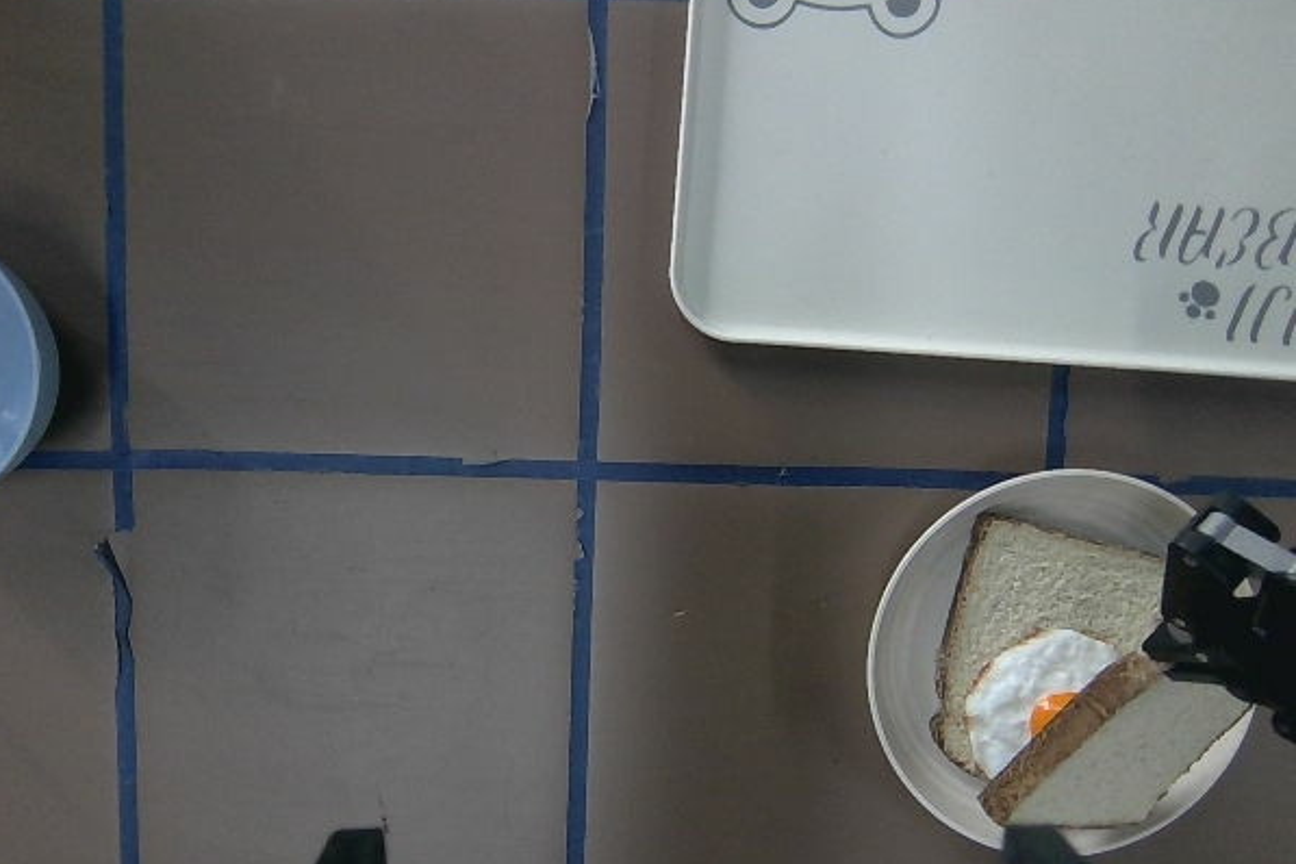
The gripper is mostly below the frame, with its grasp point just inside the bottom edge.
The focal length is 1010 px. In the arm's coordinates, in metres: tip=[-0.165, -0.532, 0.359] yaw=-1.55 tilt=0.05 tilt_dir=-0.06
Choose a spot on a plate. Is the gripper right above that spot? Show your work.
Plate: pixel (1095, 504)
Spot straight below the gripper: (634, 561)
Offset right in the image ~ 0.231 m
Offset up in the image ~ 0.025 m
Image right, in the arm's axes = (cos(yaw), sin(yaw)) = (cos(-1.55), sin(-1.55)) = (0.021, -1.000)
Image up, in the arm's axes = (-sin(yaw), cos(yaw)) = (1.000, 0.021)
Move = offset right * image right + offset up * image up = 0.231 * (0.021, -1.000) + 0.025 * (1.000, 0.021) = (0.030, -0.230) m
Target = tip + move = (-0.165, -0.532) + (0.030, -0.230) = (-0.135, -0.762) m
Length of the move = sqrt(0.030**2 + (-0.230)**2) = 0.232 m
Lined up (within 0.02 m)? 0.232 >= 0.02, so no
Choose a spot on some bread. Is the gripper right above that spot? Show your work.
Bread: pixel (1101, 765)
Spot straight below the gripper: (634, 561)
Offset right in the image ~ 0.201 m
Offset up in the image ~ -0.084 m
Image right, in the arm's axes = (cos(yaw), sin(yaw)) = (cos(-1.55), sin(-1.55)) = (0.021, -1.000)
Image up, in the arm's axes = (-sin(yaw), cos(yaw)) = (1.000, 0.021)
Move = offset right * image right + offset up * image up = 0.201 * (0.021, -1.000) + (-0.084) * (1.000, 0.021) = (-0.080, -0.203) m
Target = tip + move = (-0.165, -0.532) + (-0.080, -0.203) = (-0.245, -0.735) m
Length of the move = sqrt((-0.080)**2 + (-0.203)**2) = 0.218 m
Lined up (within 0.02 m)? 0.218 >= 0.02, so no
